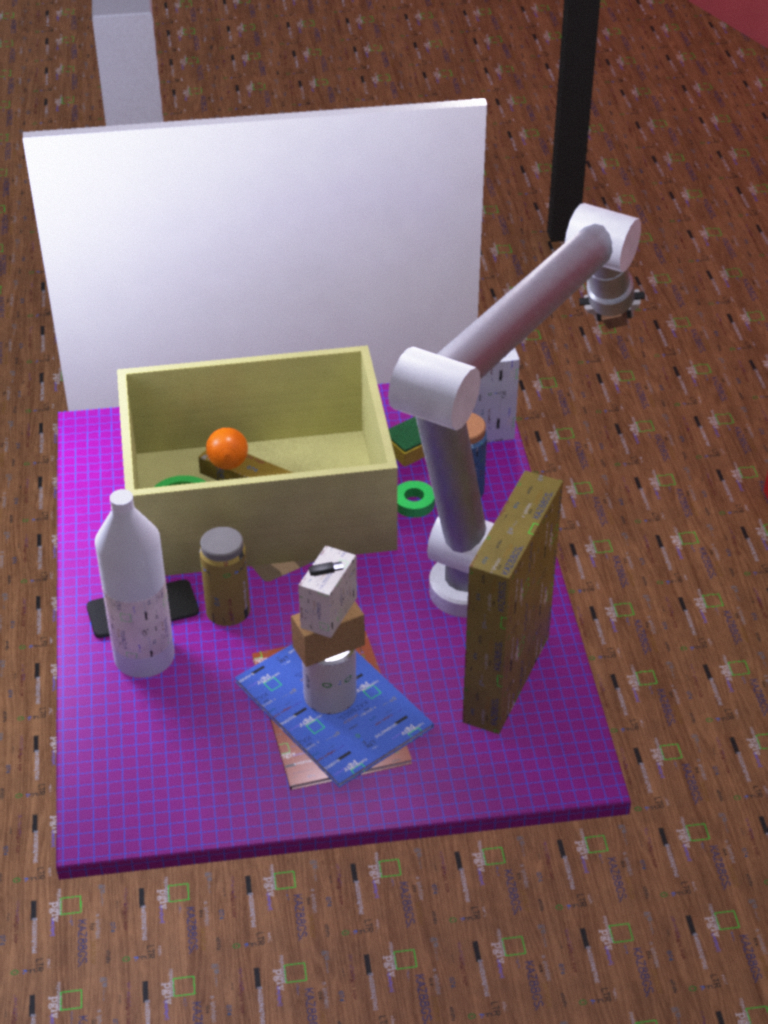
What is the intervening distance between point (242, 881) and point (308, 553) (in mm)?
897

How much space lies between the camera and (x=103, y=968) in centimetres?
309.3

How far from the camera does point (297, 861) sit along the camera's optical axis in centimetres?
326.3

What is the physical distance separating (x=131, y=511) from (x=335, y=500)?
0.381 metres

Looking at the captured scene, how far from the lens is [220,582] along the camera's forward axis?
8.048 feet

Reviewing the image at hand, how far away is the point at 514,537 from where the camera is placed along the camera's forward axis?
2216 mm

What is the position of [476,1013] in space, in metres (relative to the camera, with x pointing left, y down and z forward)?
(-0.164, 0.889, 3.024)

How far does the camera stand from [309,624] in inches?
88.38

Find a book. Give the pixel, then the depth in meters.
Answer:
(343, 732), 2.348 meters

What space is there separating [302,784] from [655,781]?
1.287 m

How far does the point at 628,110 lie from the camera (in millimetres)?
5321

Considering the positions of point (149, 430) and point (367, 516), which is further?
point (149, 430)

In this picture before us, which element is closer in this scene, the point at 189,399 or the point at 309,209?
the point at 189,399

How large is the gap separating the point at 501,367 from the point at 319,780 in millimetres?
774

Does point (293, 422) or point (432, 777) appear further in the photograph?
point (293, 422)

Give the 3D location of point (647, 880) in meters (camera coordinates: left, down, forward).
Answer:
(-0.498, 0.697, 3.229)

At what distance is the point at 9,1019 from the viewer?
301.8 cm

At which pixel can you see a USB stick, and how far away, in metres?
[325, 568], 2.212 metres

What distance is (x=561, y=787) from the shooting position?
2303 millimetres
